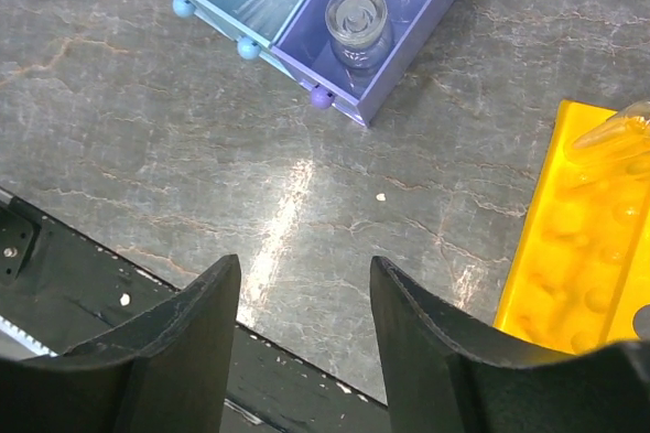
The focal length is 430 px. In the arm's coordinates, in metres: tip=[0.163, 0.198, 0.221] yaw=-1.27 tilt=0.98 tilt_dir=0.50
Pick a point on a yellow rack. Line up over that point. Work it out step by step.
Yellow rack: at (587, 259)
Spot straight below the gripper: (379, 250)
Offset right in the picture ≈ 0.146 m
Offset up in the picture ≈ -0.005 m
Picture right, in the arm's axes = (cos(yaw), sin(yaw)) = (cos(-1.27), sin(-1.27)) = (0.296, -0.955)
Picture up, in the arm's axes = (-sin(yaw), cos(yaw)) = (0.955, 0.296)
Move = offset right * picture right + offset up * picture up = 0.146 * (0.296, -0.955) + (-0.005) * (0.955, 0.296) = (0.038, -0.141) m
Target = tip + move = (0.163, 0.198) + (0.038, -0.141) = (0.201, 0.057) m
Length of the move = sqrt(0.038^2 + (-0.141)^2) = 0.146 m
Lined up already (within 0.02 m)? 0.146 >= 0.02, so no
